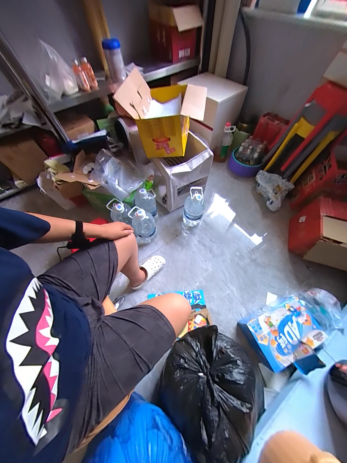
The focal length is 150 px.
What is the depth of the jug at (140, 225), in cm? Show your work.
Edges: (136, 206), (148, 243)
Actual size: about 27.8 cm
Apparent size = sqrt((148 - 136)^2 + (243 - 206)^2) = 39 px
Depth = focal length * actual size / apparent size = 150 * 27.8 / 39 = 106.9 cm
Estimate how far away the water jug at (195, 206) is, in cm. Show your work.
Edges: (197, 186), (191, 227)
Actual size: about 31.5 cm
Apparent size = sqrt((197 - 191)^2 + (227 - 186)^2) = 41 px
Depth = focal length * actual size / apparent size = 150 * 31.5 / 41 = 115.2 cm
